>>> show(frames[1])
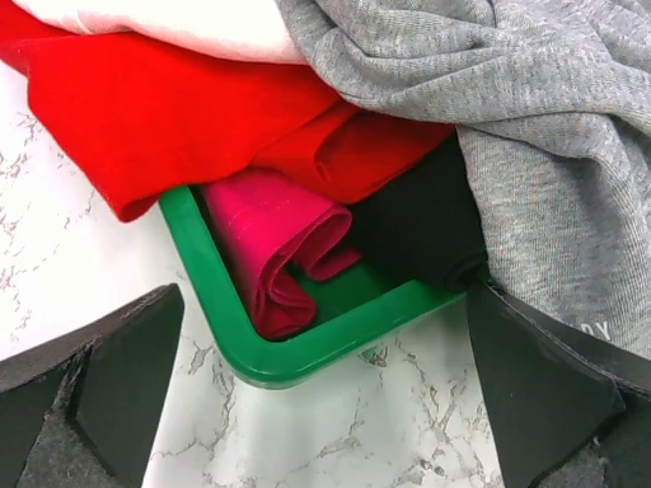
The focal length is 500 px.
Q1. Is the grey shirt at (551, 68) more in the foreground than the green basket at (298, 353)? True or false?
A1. True.

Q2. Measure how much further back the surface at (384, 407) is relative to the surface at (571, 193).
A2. Approximately 7.5 centimetres.

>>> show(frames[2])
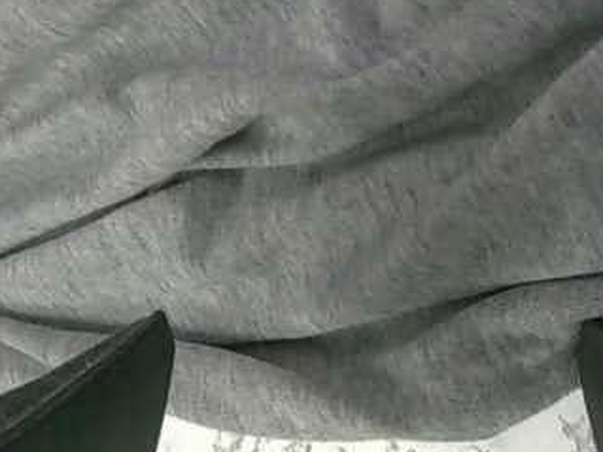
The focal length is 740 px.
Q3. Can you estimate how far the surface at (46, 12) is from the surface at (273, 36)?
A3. ~5.8 centimetres

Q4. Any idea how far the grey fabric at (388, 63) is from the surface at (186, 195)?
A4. It comes to 5.9 centimetres.

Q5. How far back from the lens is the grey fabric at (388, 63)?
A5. It's 14.4 centimetres away.

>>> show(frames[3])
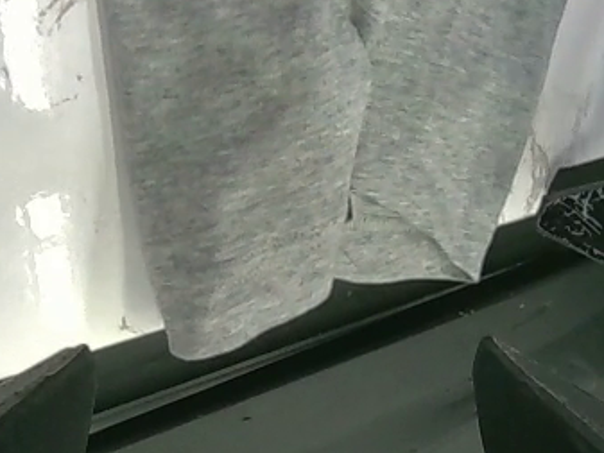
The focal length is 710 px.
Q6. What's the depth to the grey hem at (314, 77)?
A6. Looks like 20.3 centimetres.

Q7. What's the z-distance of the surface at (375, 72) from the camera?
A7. Close to 23.5 centimetres.

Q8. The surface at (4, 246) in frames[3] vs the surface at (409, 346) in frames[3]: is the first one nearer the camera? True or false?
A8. True.

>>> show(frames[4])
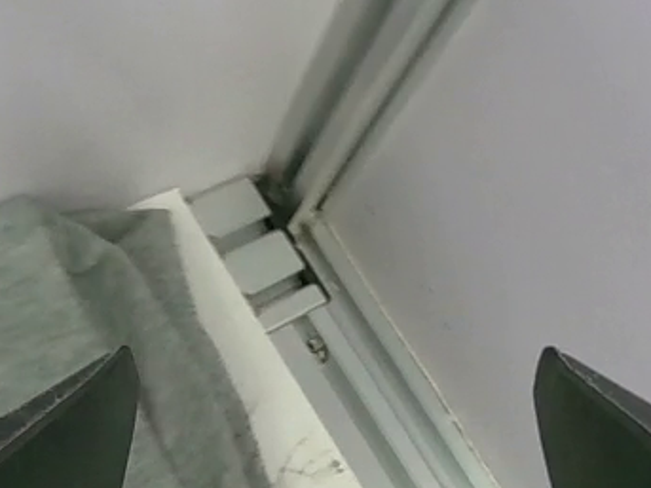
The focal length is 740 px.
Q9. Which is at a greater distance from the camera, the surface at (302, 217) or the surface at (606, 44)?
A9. It's the surface at (302, 217).

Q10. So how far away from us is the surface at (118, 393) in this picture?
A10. Depth: 13.9 centimetres.

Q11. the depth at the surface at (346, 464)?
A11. I'd estimate 29.0 centimetres.

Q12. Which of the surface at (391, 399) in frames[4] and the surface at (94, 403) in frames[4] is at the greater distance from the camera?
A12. Farther: the surface at (391, 399) in frames[4]

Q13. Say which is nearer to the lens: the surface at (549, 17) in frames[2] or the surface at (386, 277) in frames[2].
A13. The surface at (549, 17) in frames[2] is nearer.

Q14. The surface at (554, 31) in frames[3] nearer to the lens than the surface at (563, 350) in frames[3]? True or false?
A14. True.

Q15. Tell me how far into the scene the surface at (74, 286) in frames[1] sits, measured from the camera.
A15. About 21.6 centimetres from the camera.

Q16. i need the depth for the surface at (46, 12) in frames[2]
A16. I'd estimate 18.0 centimetres.

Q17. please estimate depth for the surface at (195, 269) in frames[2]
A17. Around 17.5 centimetres.

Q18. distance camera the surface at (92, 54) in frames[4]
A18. That's 19.6 centimetres.

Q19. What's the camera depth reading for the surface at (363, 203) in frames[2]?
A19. About 15.5 centimetres.

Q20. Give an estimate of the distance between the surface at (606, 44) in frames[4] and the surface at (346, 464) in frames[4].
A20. My estimate is 18.1 centimetres.

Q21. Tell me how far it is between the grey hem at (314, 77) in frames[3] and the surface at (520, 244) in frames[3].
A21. Around 16.6 centimetres, point to point.

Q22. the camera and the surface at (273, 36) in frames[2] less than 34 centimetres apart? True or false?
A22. True.

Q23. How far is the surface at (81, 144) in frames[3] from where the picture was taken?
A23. It's 18.3 centimetres away.

